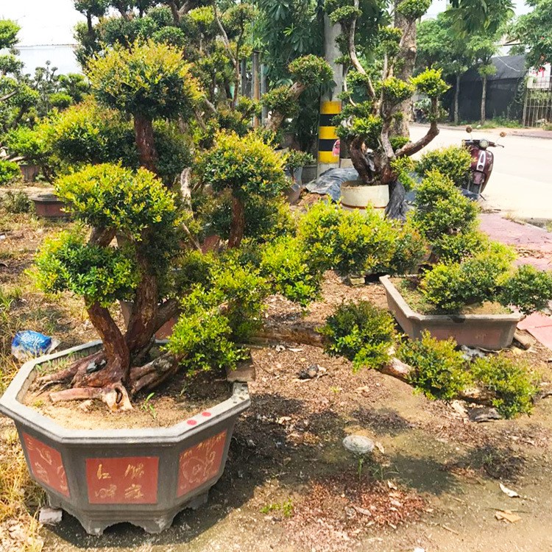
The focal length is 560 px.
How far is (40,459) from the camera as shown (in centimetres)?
265

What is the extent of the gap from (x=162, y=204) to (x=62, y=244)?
0.53 m

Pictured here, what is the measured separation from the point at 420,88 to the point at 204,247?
110 inches

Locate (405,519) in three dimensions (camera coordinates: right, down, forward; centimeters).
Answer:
(66, 123, 281)

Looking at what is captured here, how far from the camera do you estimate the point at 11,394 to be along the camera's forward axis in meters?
2.77

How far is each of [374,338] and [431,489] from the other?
0.97 meters

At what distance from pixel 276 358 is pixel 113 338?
6.79 ft

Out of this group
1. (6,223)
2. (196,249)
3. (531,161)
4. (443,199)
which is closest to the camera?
(196,249)

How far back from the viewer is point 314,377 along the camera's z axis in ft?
14.5

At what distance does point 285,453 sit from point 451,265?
208 cm

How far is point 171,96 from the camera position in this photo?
2582mm

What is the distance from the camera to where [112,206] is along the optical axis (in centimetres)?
236

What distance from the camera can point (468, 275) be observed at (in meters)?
4.24

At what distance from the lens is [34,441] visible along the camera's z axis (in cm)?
262

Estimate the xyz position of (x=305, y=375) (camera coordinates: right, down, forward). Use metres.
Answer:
(0.24, 0.79, 4.42)

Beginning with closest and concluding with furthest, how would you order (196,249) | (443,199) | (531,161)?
1. (196,249)
2. (443,199)
3. (531,161)

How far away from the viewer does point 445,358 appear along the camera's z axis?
110 inches

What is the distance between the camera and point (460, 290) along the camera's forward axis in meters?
4.35

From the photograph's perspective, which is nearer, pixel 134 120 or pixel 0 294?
pixel 134 120

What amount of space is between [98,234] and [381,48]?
6.35 m

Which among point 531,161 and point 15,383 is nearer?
point 15,383

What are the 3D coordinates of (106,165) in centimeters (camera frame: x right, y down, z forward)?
(-75, -49, 247)
